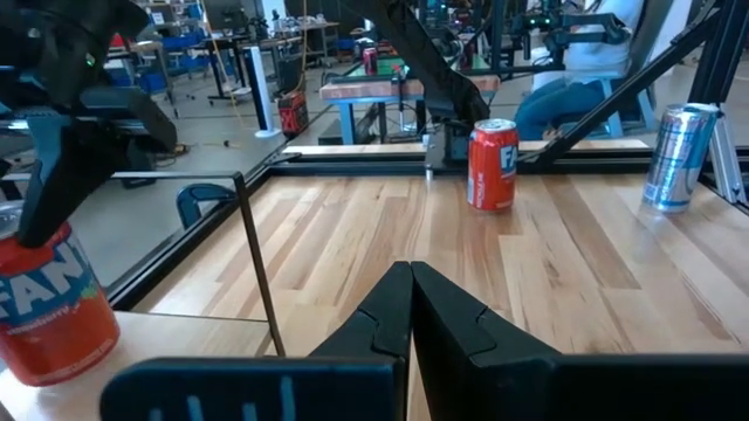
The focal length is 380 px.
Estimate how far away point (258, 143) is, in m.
3.681
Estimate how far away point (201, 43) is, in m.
4.455
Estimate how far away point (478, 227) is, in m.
0.515
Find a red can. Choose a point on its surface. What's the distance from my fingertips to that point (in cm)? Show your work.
Where the fingertips would meet: at (412, 280), depth ≈ 11.0 cm
Red can: at (493, 147), depth ≈ 49.9 cm
Ahead = object depth - fingertip depth = 49.9 - 11.0 = 38.9 cm
Right of the fingertips ≈ 14.3 cm
Down from the fingertips ≈ -10.6 cm
Straight-line distance = √(ahead² + right² + down²) = √(38.9² + 14.3² + (-10.6)²) = 42.8 cm
